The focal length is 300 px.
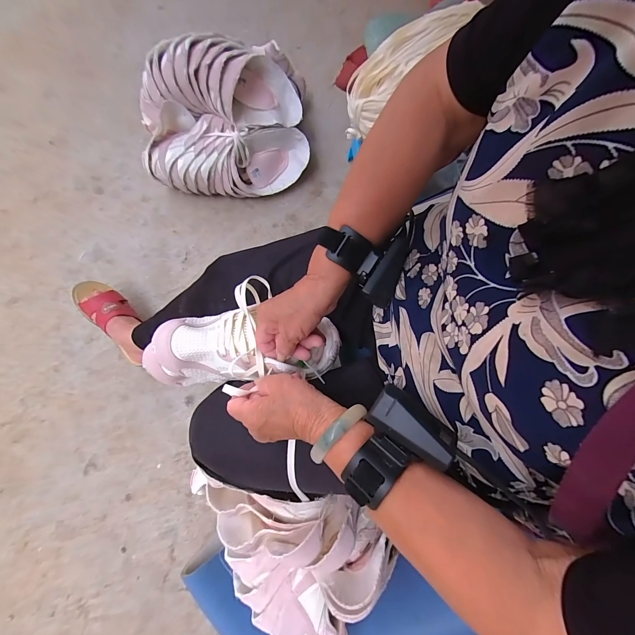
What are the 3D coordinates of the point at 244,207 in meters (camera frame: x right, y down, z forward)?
(-0.213, -0.320, 0.877)

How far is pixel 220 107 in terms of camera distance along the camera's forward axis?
725 mm

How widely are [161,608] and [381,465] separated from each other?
68.3 cm

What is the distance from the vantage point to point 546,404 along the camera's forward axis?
17.0 centimetres

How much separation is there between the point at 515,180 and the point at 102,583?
935 mm

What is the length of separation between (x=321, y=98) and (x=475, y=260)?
1.055m

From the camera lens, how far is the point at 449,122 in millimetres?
261

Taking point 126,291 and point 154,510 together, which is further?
point 126,291

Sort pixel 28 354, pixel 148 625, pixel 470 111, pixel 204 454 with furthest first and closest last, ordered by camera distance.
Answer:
pixel 28 354, pixel 148 625, pixel 204 454, pixel 470 111

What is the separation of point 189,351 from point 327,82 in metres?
1.096

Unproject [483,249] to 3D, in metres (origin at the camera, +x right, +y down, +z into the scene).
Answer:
(0.122, -0.050, 0.221)

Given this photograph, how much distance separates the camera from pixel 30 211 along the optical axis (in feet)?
2.848

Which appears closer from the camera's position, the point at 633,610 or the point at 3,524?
the point at 633,610

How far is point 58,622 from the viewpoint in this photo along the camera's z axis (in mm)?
586

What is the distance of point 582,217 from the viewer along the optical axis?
0.556ft

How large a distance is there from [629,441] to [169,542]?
2.592ft

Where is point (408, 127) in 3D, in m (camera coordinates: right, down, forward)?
(0.075, -0.158, 0.249)

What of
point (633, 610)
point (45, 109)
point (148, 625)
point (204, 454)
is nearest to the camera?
point (633, 610)

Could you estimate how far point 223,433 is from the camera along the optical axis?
0.340 meters

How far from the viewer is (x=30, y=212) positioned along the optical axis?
34.14 inches

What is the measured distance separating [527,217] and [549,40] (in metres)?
0.101

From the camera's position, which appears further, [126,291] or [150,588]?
[126,291]

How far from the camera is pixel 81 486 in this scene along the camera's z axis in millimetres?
658
